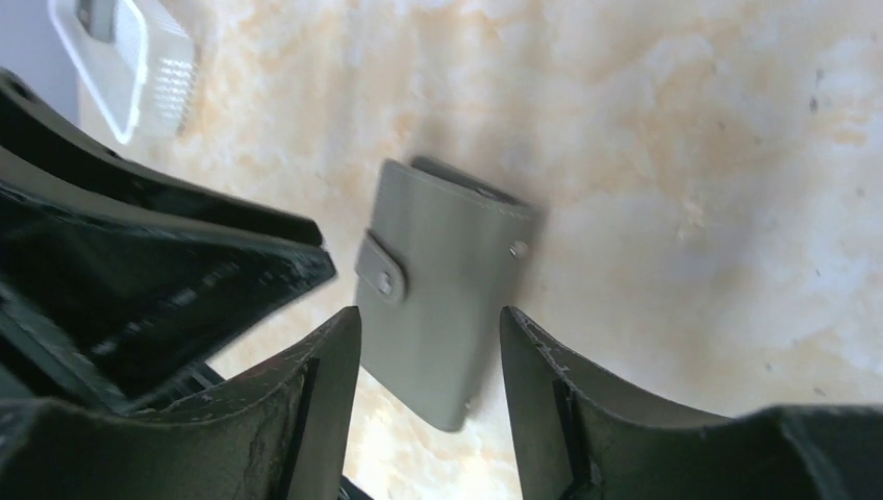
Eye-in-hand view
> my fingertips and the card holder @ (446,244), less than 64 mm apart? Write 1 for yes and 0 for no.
1
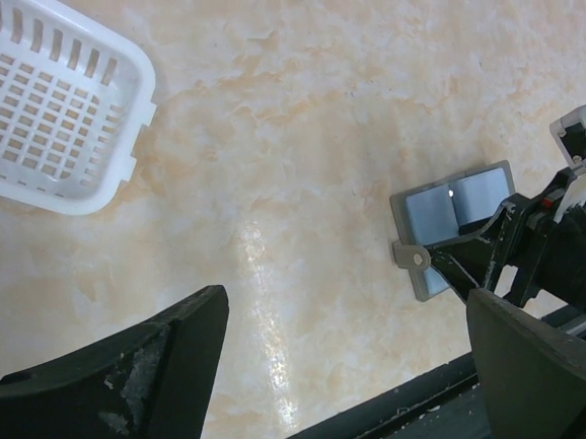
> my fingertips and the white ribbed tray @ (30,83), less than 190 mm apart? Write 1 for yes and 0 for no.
0
